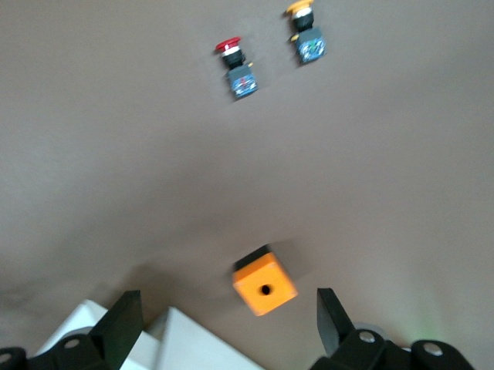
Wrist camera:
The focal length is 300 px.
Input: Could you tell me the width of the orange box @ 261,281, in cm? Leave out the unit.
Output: 8.2
